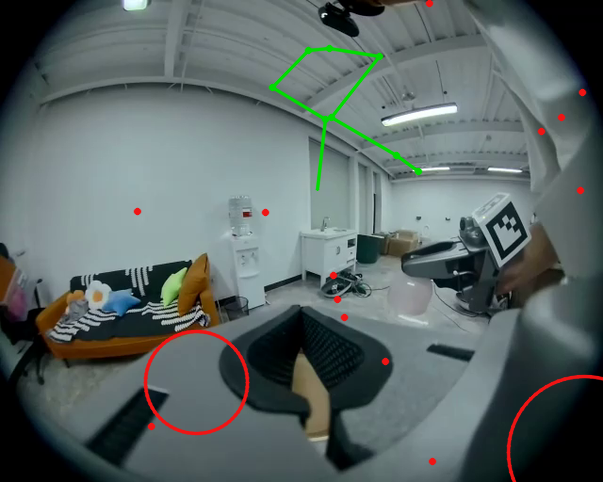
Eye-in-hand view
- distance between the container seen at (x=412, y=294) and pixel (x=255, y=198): 6.1 ft
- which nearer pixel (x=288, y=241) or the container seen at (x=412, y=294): the container seen at (x=412, y=294)
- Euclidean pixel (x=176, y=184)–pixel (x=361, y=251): 11.1 ft
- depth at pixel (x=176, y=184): 3.7 ft
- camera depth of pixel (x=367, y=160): 13.1 ft
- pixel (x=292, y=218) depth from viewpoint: 7.2 ft
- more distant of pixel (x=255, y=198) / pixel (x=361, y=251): pixel (x=361, y=251)
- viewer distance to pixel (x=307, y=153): 7.5 ft
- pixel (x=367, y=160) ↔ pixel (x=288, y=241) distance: 13.0 ft
